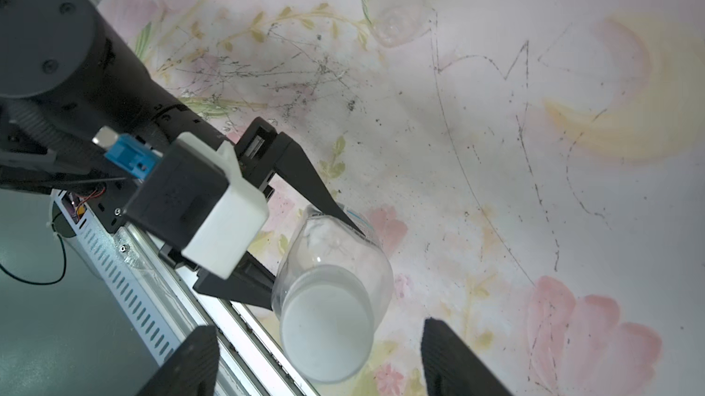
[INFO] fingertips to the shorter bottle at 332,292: 32 millimeters
